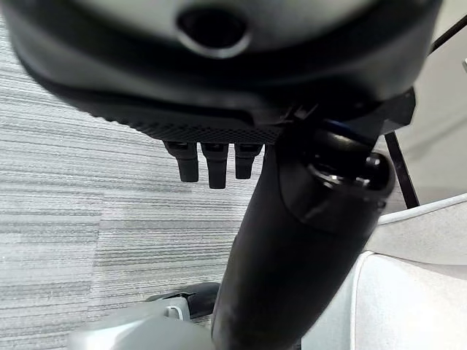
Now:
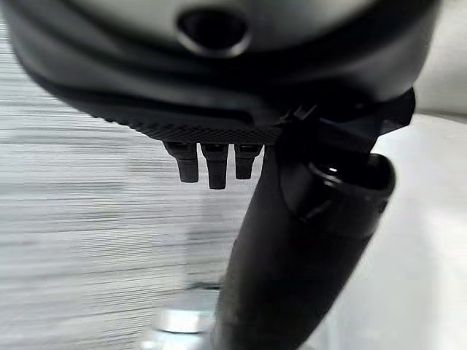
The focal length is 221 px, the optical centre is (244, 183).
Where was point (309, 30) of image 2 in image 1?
on the gripper
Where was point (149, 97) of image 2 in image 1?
on the gripper
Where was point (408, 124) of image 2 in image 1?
on the gripper
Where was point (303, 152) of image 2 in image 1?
on the gripper
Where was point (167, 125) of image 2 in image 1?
on the gripper
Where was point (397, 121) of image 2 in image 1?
on the gripper
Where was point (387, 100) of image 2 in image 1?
on the gripper
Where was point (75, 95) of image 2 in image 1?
on the gripper
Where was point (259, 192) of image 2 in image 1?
on the gripper
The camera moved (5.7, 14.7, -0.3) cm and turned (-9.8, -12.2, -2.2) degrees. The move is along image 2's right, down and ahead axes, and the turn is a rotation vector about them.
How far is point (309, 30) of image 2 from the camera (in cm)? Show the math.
Same point in image 1: it moves with the camera, so can't triangulate
Depth: about 4.8 cm
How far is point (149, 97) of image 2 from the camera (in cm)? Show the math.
Same point in image 1: it moves with the camera, so can't triangulate
Depth: about 6.1 cm
